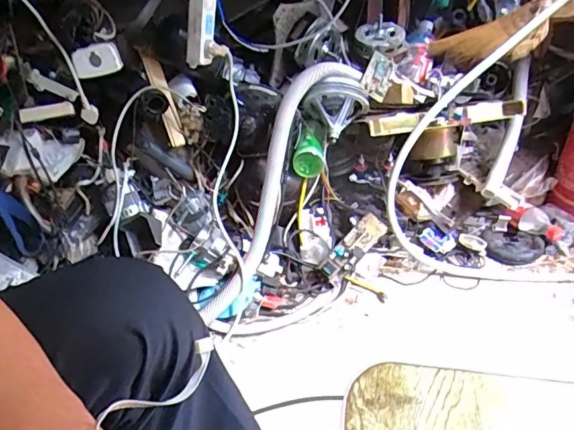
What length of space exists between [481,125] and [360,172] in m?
0.299

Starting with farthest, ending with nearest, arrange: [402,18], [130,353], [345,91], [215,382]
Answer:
[402,18], [345,91], [215,382], [130,353]

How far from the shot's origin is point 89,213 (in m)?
1.055

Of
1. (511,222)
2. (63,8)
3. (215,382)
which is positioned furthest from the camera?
(511,222)

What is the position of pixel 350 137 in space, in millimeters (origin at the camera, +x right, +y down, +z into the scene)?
(152, -186, 1138)

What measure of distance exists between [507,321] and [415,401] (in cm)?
73.4

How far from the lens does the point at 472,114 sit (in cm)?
110.3

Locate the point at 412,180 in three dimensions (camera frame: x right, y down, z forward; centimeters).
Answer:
(29.4, -8.2, 111.8)

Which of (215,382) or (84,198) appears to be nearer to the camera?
(215,382)

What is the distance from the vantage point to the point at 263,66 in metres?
1.143

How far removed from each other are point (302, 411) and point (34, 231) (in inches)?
24.70

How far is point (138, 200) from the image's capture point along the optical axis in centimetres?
102.4

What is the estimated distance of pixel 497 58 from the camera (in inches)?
40.80

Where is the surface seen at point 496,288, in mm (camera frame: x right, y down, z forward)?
(455, 159, 1030)

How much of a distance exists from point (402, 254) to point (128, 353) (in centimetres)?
84.6

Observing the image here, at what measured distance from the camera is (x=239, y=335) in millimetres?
955

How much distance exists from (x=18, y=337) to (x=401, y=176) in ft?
3.169

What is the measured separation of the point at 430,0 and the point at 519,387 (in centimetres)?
107.1

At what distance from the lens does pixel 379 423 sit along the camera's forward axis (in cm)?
31.6

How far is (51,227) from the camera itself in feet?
3.172

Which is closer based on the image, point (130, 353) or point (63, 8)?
point (130, 353)

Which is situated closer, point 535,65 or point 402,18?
point 535,65

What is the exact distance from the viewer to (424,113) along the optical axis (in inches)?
40.44
